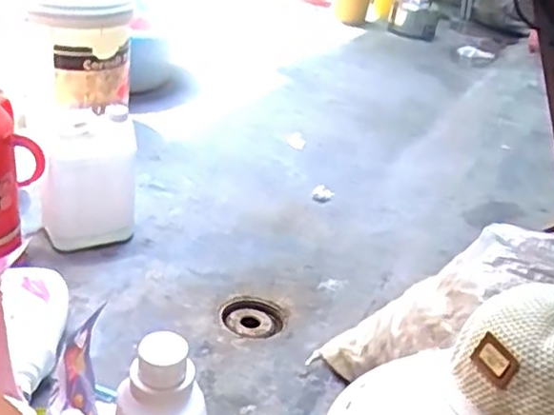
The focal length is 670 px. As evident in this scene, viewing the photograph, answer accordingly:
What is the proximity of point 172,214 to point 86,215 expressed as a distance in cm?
24.6

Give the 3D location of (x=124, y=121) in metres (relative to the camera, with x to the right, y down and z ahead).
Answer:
(-0.278, -0.157, 1.219)

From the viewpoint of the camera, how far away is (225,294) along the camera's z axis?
123.1 centimetres

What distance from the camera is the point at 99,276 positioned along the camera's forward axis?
1232mm

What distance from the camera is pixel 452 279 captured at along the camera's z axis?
86.1 cm

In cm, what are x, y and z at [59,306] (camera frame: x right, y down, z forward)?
(-34.6, 15.9, 106.4)

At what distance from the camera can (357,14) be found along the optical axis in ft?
8.639

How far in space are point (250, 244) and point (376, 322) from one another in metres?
0.450

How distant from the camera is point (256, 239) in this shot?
1.379 m

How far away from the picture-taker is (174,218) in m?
1.465

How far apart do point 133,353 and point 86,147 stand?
0.409 metres

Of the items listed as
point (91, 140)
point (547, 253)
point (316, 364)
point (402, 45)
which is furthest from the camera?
point (402, 45)

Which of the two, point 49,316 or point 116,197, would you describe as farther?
point 116,197

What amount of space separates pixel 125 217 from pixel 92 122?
21.0cm

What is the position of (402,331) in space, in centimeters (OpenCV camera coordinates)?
(16.3, 16.2, 86.8)

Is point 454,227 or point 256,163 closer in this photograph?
point 454,227

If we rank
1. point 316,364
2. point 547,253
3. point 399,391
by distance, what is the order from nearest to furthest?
point 399,391 < point 547,253 < point 316,364

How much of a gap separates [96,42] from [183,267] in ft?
1.898

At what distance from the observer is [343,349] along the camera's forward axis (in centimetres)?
98.3

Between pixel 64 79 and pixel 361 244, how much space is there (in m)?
0.780

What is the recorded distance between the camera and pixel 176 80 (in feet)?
5.512

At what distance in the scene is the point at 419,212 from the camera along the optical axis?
1.488m

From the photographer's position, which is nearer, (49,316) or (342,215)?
(49,316)
